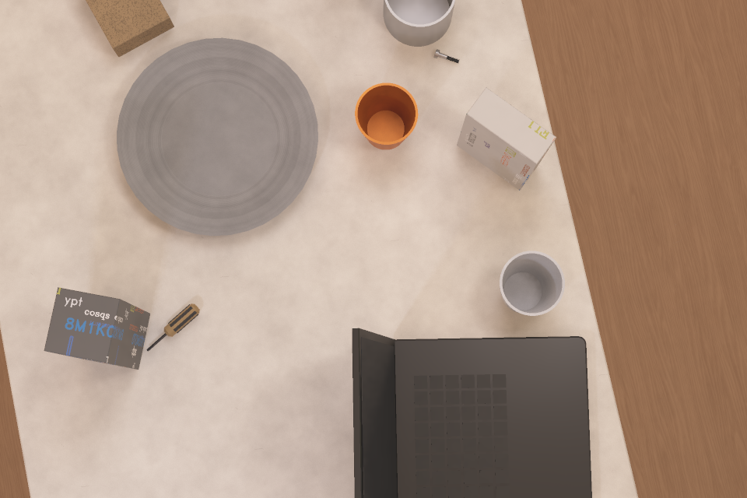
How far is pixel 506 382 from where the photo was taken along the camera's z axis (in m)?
1.61

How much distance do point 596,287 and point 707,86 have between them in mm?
456

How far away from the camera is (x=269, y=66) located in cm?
165.7

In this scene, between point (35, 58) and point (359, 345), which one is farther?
point (35, 58)

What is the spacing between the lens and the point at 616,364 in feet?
8.38

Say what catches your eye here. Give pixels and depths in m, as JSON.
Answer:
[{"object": "box", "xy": [503, 138], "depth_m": 1.487}]

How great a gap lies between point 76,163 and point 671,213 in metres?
1.33

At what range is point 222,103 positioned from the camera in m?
1.67

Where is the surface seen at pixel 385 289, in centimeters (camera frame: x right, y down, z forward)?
(1.5, 5.0, 164.1)

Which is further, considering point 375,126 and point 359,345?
point 375,126

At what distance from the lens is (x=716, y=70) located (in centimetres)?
262.9

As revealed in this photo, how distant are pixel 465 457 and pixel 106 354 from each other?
1.487 ft

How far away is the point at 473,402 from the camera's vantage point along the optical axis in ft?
5.28

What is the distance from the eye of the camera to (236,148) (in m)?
1.66

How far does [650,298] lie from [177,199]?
48.00 inches

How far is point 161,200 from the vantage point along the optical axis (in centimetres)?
163.8

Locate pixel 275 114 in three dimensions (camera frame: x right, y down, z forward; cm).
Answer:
(-12.2, -16.7, 166.3)
